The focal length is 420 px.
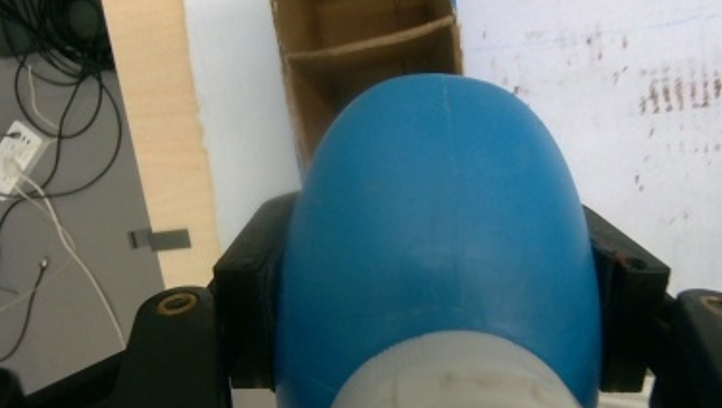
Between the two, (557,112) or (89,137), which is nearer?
(557,112)

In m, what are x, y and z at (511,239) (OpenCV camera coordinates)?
(0.025, 0.006, 0.069)

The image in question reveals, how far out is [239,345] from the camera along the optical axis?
7.8 centimetres

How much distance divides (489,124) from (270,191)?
1.224 feet

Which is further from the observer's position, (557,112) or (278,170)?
(278,170)

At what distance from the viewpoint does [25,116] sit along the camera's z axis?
1174 millimetres

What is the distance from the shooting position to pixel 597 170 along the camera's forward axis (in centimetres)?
39.3

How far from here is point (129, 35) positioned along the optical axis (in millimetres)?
432

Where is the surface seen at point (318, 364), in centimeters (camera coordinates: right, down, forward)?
(-0.7, 2.6, 6.9)

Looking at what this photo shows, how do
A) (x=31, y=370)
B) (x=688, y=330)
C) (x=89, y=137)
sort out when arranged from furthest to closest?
(x=31, y=370)
(x=89, y=137)
(x=688, y=330)

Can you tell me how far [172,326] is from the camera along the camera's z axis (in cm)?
6.6

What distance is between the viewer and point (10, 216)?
1244mm

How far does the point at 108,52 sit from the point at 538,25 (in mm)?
1116

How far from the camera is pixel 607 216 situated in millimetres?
401

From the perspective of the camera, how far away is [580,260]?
75mm

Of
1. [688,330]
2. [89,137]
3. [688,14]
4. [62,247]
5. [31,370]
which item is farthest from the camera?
[31,370]

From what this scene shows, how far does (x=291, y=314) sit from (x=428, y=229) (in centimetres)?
2.9

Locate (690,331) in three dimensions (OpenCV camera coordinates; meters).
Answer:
(0.051, 0.020, 0.062)

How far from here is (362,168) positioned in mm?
77

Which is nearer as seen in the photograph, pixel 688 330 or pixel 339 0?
pixel 688 330

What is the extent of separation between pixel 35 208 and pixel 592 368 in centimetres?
151.4

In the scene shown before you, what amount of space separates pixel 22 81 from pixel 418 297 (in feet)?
4.808

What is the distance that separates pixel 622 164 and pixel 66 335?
60.24 inches
